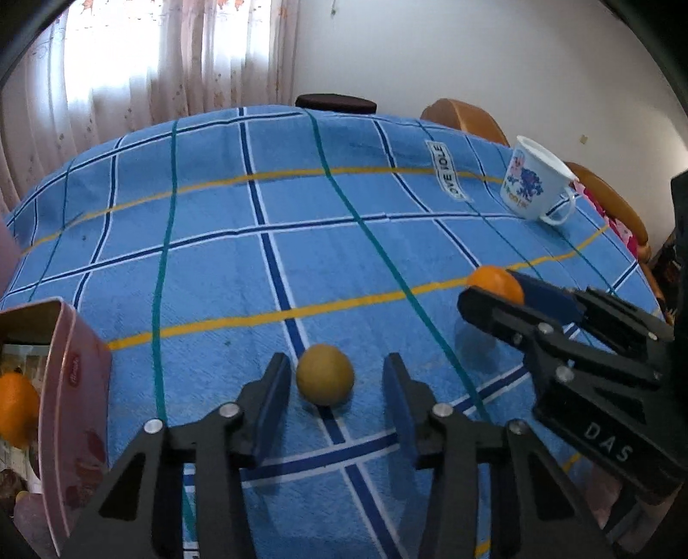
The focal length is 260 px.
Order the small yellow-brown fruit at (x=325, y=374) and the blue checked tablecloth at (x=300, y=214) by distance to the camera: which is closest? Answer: small yellow-brown fruit
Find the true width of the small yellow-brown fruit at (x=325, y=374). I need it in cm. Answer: 2.6
